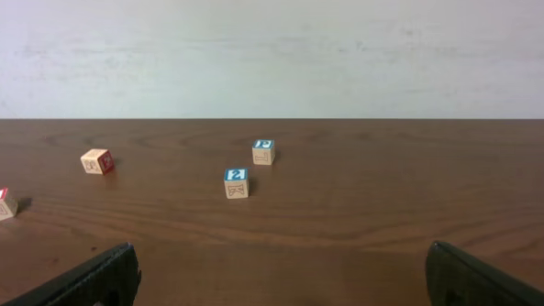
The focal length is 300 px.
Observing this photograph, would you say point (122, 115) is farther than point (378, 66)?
Yes

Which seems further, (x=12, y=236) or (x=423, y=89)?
(x=423, y=89)

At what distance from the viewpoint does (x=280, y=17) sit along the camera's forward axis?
1.860ft

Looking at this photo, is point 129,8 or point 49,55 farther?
point 49,55

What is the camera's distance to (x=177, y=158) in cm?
51.3

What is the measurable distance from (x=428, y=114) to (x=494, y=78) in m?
0.129

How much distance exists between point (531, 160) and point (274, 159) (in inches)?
15.70

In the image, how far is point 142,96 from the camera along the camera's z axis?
2.261ft

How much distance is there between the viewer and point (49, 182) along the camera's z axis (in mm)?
466

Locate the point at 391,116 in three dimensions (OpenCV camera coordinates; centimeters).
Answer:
(25.2, -7.7, 62.5)

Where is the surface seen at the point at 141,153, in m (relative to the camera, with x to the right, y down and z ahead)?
(-0.232, 0.001, 0.533)

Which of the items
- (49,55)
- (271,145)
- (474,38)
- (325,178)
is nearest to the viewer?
(325,178)

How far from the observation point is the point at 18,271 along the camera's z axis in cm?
32.0

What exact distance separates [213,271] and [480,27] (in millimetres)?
596

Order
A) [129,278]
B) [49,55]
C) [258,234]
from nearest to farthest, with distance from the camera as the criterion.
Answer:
[129,278]
[258,234]
[49,55]

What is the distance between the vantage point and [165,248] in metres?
0.336

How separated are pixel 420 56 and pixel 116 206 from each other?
580 millimetres

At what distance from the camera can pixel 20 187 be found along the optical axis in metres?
0.460

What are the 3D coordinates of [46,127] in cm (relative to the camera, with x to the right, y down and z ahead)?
(-49.6, -5.5, 65.9)

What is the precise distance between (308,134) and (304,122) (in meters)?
0.054

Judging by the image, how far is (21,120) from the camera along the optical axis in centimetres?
70.5

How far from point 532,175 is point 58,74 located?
937mm

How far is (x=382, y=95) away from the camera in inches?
23.89
